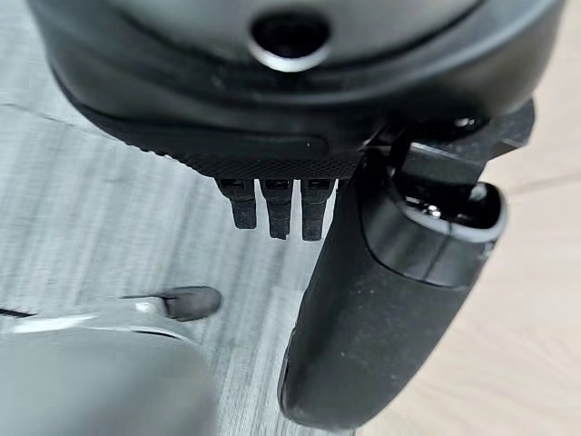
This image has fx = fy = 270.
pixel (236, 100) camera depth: 51 mm
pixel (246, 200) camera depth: 138 mm
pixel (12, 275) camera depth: 471 mm
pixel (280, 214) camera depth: 164 mm
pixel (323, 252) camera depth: 68 mm
